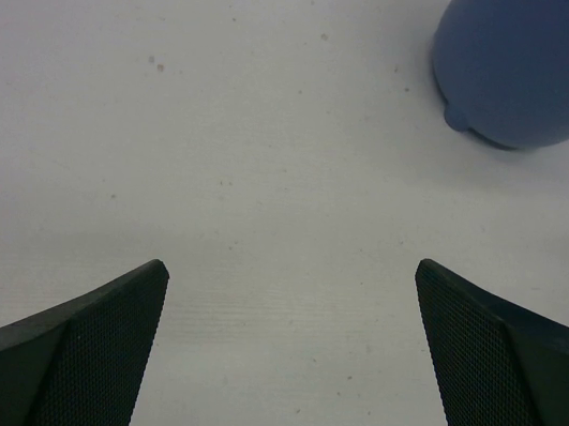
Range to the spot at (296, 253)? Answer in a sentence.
The depth of the spot at (296, 253) is 36.3 centimeters.
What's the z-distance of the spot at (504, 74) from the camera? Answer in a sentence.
Looking through the camera, the spot at (504, 74) is about 37.6 centimeters away.
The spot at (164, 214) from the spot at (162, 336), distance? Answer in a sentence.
A string stretched from the spot at (164, 214) to the spot at (162, 336) would measure 9.7 centimeters.
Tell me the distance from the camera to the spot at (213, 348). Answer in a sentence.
The spot at (213, 348) sits 32.0 centimeters from the camera.
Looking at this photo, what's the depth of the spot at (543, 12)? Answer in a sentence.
The spot at (543, 12) has a depth from the camera of 32.0 centimeters.
